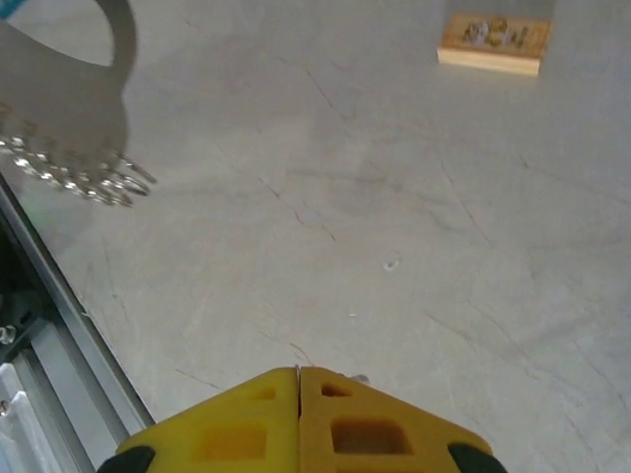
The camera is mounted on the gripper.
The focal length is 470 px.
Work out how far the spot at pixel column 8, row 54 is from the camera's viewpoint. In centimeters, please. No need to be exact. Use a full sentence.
The camera is separated from the spot at pixel column 8, row 54 by 14 cm.

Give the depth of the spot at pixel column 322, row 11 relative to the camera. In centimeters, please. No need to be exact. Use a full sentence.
The camera sees the spot at pixel column 322, row 11 at a depth of 35 cm.

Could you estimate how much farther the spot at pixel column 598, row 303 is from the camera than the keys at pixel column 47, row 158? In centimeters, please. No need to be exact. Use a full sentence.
Along the optical axis, the spot at pixel column 598, row 303 is offset behind the keys at pixel column 47, row 158 by 8 cm.

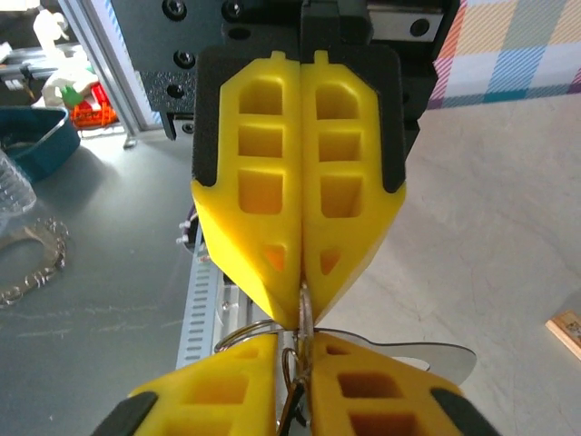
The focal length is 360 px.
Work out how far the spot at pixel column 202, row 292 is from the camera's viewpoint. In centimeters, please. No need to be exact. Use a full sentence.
The camera is separated from the spot at pixel column 202, row 292 by 47 cm.

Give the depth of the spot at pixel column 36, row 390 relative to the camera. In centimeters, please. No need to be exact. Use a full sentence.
The camera sees the spot at pixel column 36, row 390 at a depth of 41 cm.

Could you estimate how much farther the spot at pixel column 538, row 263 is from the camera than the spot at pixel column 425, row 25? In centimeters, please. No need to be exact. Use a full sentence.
Along the optical axis, the spot at pixel column 538, row 263 is offset behind the spot at pixel column 425, row 25 by 33 cm.

